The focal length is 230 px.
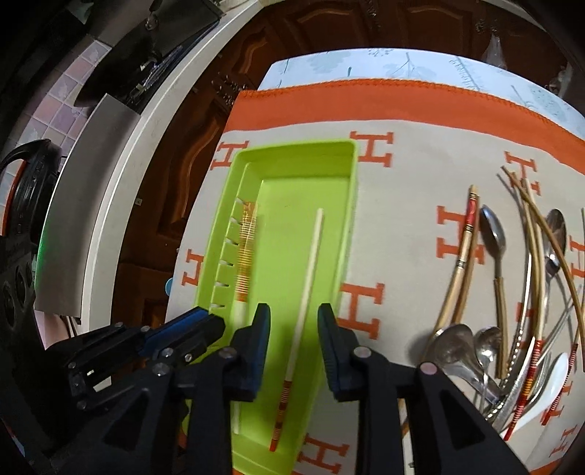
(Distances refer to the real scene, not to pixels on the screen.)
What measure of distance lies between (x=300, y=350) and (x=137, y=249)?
28.6 centimetres

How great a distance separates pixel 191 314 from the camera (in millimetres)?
138

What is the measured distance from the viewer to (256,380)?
70 millimetres

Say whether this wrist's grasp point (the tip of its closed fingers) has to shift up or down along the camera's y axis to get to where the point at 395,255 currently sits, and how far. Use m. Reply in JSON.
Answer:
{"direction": "up", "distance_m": 0.034}

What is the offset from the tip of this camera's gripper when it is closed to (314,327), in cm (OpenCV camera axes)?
(1.6, 2.7, 4.9)

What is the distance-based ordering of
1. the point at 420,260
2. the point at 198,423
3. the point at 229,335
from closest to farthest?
the point at 198,423 < the point at 420,260 < the point at 229,335

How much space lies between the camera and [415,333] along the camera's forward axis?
147 millimetres

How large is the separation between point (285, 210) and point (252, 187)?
4.4 cm

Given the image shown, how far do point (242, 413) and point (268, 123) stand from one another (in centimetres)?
34.0

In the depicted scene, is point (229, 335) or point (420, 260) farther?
point (229, 335)

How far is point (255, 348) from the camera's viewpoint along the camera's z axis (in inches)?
3.27

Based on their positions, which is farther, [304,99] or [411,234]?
[304,99]

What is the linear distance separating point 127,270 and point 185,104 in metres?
0.304

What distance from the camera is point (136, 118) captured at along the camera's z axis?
26.2 cm

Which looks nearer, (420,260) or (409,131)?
(420,260)

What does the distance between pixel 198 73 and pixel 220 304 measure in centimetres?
41.0

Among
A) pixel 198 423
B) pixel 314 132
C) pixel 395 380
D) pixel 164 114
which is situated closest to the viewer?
pixel 198 423

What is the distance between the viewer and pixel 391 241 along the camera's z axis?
0.560 feet

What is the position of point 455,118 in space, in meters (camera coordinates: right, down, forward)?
(0.175, -0.144, 0.162)

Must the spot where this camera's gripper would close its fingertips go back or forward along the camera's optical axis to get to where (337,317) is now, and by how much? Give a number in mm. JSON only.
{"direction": "forward", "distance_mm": 45}

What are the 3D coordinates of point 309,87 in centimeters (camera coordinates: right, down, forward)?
(2.2, -22.4, 24.5)

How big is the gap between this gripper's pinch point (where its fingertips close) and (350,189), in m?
0.088

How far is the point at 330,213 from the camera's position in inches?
7.69

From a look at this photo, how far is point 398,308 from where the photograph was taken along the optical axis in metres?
0.157

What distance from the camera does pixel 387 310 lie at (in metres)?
0.160

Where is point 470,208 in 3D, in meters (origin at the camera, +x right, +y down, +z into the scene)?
(0.149, -0.037, 0.143)

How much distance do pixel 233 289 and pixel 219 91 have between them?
1.388 feet
